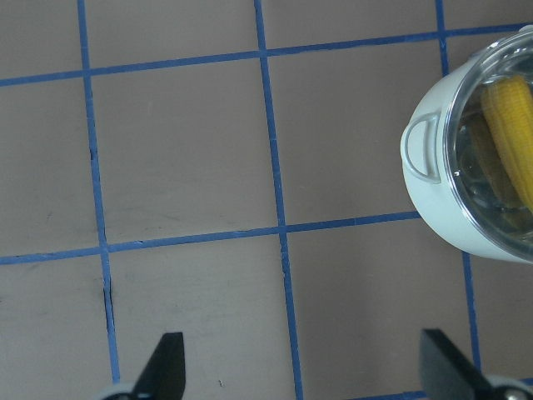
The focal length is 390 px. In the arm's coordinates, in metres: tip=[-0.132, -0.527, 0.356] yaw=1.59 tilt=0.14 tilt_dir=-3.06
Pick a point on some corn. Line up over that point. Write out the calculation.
Corn: pixel (505, 99)
Where the gripper would land: (281, 252)
Error right in the picture ≈ 0.248 m
Error up in the picture ≈ 0.174 m
Picture right, in the arm's axes = (cos(yaw), sin(yaw)) = (cos(1.59), sin(1.59)) = (-0.019, 1.000)
Picture up, in the arm's axes = (-sin(yaw), cos(yaw)) = (-1.000, -0.019)
Move = error right · picture right + error up · picture up = 0.248 · (-0.019, 1.000) + 0.174 · (-1.000, -0.019) = (-0.179, 0.245) m
Target = tip + move = (-0.132, -0.527) + (-0.179, 0.245) = (-0.311, -0.282) m
Length of the move = √((-0.179)² + 0.245²) = 0.303 m
Lined up before the move (within 0.02 m)? 0.303 ≥ 0.02, so no
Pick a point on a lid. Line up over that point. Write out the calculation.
Lid: pixel (487, 185)
Where the gripper would land: (281, 252)
Error right in the picture ≈ 0.247 m
Error up in the picture ≈ 0.082 m
Picture right, in the arm's axes = (cos(yaw), sin(yaw)) = (cos(1.59), sin(1.59)) = (-0.019, 1.000)
Picture up, in the arm's axes = (-sin(yaw), cos(yaw)) = (-1.000, -0.019)
Move = error right · picture right + error up · picture up = 0.247 · (-0.019, 1.000) + 0.082 · (-1.000, -0.019) = (-0.087, 0.245) m
Target = tip + move = (-0.132, -0.527) + (-0.087, 0.245) = (-0.219, -0.282) m
Length of the move = √((-0.087)² + 0.245²) = 0.260 m
Lined up before the move (within 0.02 m)? 0.260 ≥ 0.02, so no
